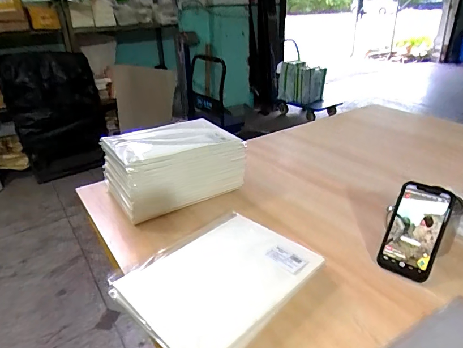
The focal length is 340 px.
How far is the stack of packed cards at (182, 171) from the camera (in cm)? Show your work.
Opposite edges: (105, 182), (246, 153)
Actual span across the view ≈ 33.4 cm
Span in the image = √((246 − 105)² + (182 − 153)²) = 144 px
Depth = focal length × actual span ÷ span in the image = 340 × 33.4 ÷ 144 = 78.9 cm
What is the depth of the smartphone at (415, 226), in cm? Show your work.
Opposite edges: (439, 186), (392, 272)
Actual span across the view ≈ 15.9 cm
Span in the image = √((439 − 392)² + (272 − 186)²) = 98 px
Depth = focal length × actual span ÷ span in the image = 340 × 15.9 ÷ 98 = 55.2 cm
